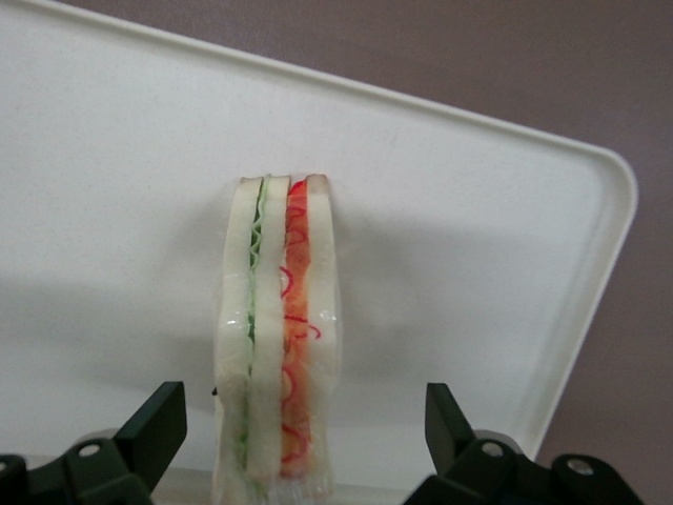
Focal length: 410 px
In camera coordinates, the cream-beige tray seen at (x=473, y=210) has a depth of 0.231 metres.
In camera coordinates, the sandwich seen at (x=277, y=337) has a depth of 0.152 metres.
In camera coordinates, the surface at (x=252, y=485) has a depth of 0.149 metres.
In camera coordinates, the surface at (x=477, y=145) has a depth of 0.222 metres.
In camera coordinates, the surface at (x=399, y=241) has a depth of 0.231 metres.
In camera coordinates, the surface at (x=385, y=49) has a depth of 0.205 metres.
